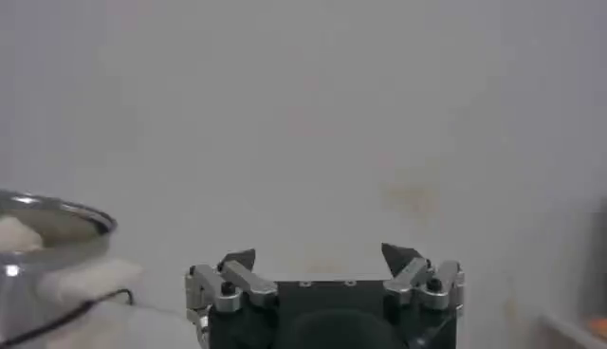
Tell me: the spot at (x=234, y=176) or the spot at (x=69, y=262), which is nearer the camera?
The spot at (x=69, y=262) sits closer.
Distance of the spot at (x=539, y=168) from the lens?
It's roughly 59.6 centimetres from the lens.
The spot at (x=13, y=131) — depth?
Depth: 63.0 centimetres.
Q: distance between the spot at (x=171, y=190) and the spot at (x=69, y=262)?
It comes to 35.7 centimetres.
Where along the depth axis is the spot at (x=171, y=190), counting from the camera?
Depth: 61.9 centimetres.
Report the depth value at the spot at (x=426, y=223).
The spot at (x=426, y=223) sits about 59.9 centimetres away.
